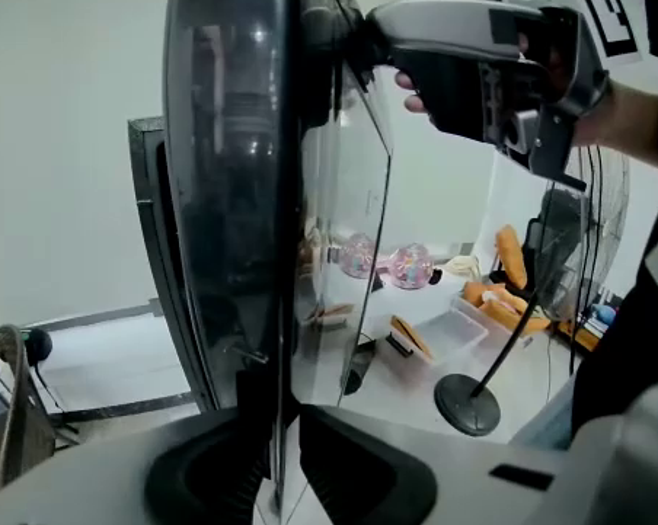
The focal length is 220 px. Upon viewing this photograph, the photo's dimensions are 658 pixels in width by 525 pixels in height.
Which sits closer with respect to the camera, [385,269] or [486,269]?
[385,269]

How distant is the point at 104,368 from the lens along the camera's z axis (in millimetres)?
476

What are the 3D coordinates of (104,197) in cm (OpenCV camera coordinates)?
(-74.2, -26.8, 51.5)

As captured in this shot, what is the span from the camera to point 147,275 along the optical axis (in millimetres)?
690

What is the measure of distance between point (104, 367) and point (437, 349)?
174.7 cm

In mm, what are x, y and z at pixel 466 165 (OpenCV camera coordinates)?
(1008, -725, 1507)

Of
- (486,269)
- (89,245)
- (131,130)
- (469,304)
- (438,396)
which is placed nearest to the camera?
(131,130)

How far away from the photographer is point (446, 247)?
1.728 m

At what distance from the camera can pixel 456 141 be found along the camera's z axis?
4.481 feet

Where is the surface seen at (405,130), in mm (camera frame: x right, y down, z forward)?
(415, -699, 1109)

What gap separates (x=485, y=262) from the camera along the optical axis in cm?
189.4

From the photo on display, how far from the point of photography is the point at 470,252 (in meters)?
2.037

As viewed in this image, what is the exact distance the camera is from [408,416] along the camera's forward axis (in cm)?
86.9

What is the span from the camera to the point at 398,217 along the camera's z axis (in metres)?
1.300

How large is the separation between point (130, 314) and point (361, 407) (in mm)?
1140

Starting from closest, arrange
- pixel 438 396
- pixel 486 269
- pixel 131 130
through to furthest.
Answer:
pixel 131 130, pixel 438 396, pixel 486 269

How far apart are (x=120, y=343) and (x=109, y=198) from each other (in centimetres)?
55.2

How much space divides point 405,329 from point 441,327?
56.8 centimetres

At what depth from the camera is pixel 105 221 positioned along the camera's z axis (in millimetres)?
540

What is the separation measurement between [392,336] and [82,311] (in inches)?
58.20

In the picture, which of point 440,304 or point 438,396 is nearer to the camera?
point 438,396

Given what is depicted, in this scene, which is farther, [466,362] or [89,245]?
[466,362]

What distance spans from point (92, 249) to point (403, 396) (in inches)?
59.81
